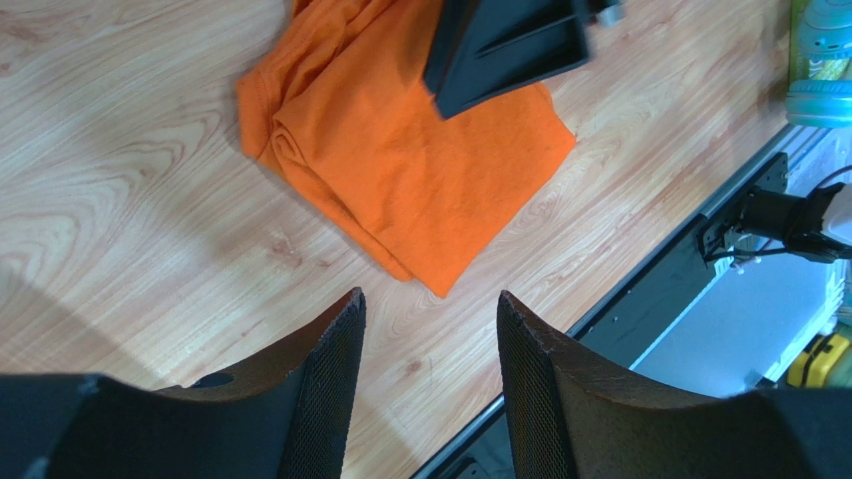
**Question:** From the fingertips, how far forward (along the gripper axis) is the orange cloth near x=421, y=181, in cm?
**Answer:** 15.6cm

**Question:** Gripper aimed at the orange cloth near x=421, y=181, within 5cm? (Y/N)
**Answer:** N

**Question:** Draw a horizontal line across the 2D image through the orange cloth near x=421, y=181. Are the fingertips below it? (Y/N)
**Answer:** Y

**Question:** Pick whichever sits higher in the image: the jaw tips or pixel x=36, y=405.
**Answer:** the jaw tips

